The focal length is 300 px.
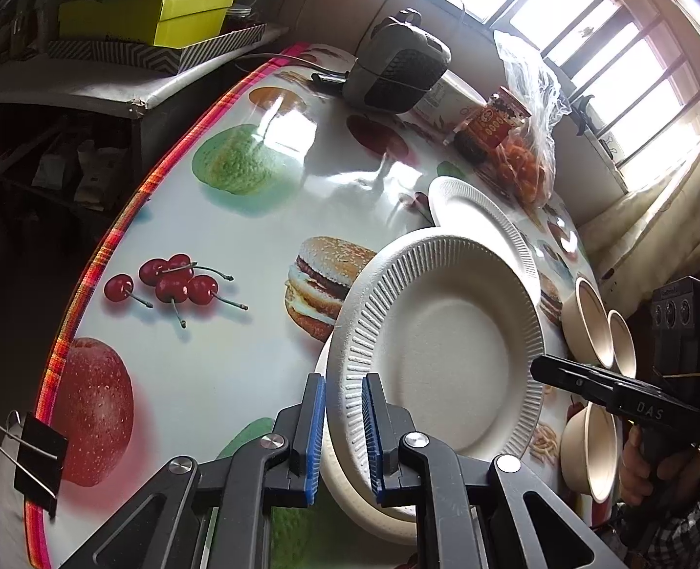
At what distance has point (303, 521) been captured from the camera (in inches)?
4.78

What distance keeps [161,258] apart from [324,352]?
0.365ft

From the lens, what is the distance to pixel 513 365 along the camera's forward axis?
187 mm

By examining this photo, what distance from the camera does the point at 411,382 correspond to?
5.90 inches

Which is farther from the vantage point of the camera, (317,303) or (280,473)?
(317,303)

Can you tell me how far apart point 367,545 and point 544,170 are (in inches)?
23.40

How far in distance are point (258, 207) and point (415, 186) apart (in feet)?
0.575

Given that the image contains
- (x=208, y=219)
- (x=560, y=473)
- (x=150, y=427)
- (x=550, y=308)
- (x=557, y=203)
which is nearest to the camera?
(x=150, y=427)

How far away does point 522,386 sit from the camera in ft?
0.588

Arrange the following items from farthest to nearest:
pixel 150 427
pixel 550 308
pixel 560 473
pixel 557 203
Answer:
1. pixel 557 203
2. pixel 550 308
3. pixel 560 473
4. pixel 150 427

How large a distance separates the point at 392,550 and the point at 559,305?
15.38 inches

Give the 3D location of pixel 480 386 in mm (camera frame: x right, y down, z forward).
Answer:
(84, 64, 171)

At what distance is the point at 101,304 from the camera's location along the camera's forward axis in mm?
124

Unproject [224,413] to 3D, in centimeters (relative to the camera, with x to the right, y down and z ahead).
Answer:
(-6.4, 6.5, 13.3)

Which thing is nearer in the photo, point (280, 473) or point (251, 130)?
point (280, 473)

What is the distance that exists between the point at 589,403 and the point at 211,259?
365 mm

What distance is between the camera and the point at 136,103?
0.204 metres

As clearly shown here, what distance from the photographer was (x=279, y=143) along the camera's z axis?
242mm

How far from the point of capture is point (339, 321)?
0.132 metres

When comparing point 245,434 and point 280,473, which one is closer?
point 280,473

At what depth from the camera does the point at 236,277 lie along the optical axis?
0.171 metres

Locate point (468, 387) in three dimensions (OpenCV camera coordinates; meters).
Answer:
(0.073, 0.062, 0.167)

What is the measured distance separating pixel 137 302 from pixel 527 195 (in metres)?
0.562
